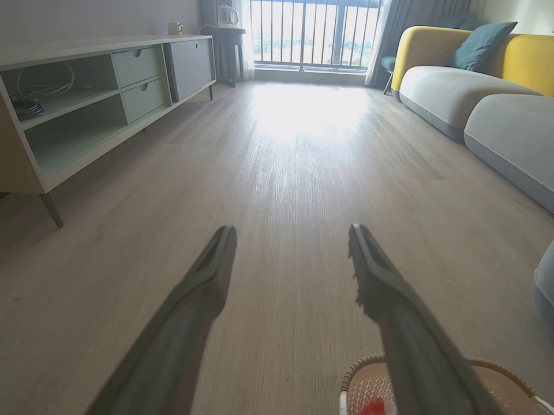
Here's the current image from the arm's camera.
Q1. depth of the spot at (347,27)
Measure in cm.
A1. 331.7cm from the camera.

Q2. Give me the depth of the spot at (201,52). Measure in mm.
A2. Around 2050mm.

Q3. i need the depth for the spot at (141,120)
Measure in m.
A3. 1.389m or so.

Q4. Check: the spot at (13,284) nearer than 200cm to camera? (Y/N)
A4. Y.

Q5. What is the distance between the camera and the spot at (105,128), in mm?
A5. Close to 1243mm.

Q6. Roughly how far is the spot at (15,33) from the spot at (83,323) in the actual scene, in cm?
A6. That's roughly 119.5cm.

